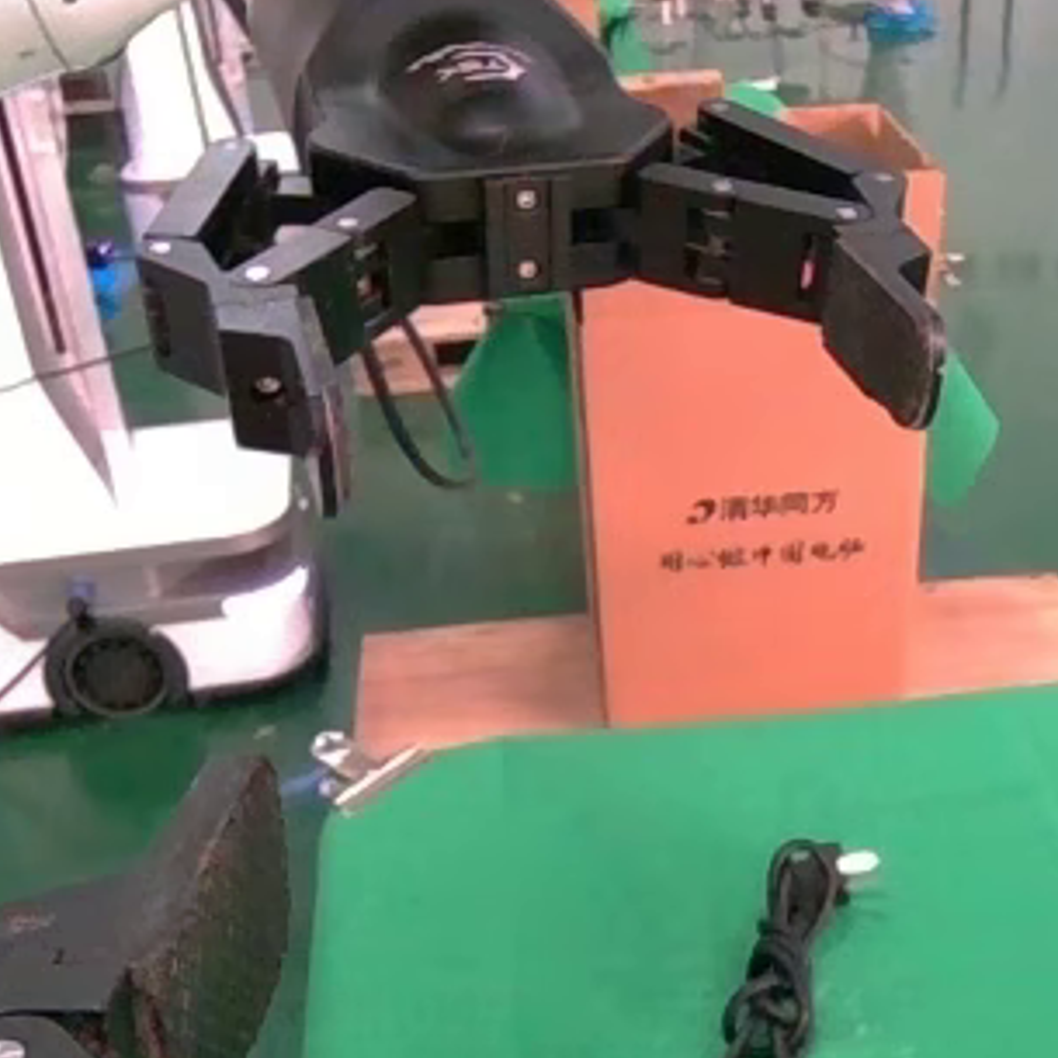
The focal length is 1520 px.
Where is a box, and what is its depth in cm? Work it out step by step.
Pixel: (747, 466)
Endpoints: (589, 506), (922, 494)
Span in pixels = √((922 - 589)² + (506 - 494)²) = 333 px
Physical span ≈ 38.4 cm
Distance from the camera = focal length × physical span / span in pixels = 1520 × 38.4 / 333 = 175.3 cm
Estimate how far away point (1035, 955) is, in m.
0.791
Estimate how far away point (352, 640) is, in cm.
227.5
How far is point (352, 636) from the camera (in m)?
2.278
